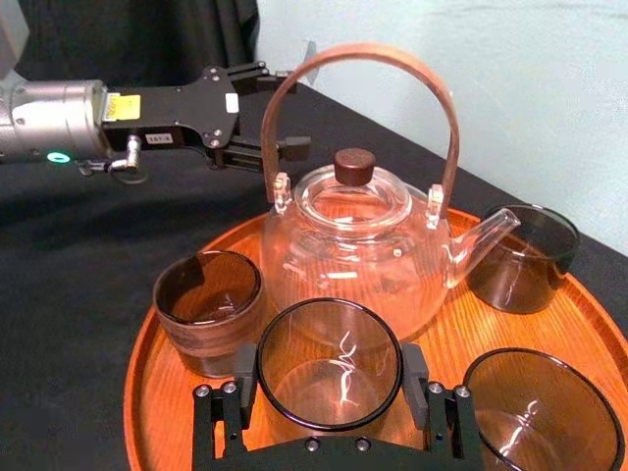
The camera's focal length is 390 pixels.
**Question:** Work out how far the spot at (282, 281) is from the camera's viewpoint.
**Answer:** Around 26.6 centimeters.

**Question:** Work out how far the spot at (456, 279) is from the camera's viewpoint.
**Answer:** Around 28.0 centimeters.

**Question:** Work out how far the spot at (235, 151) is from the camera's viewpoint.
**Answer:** Around 28.2 centimeters.

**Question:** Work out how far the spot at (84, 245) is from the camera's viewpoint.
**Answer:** Around 39.3 centimeters.

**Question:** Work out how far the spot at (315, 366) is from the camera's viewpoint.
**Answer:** Around 20.7 centimeters.

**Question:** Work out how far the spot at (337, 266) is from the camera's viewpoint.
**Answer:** Around 24.5 centimeters.

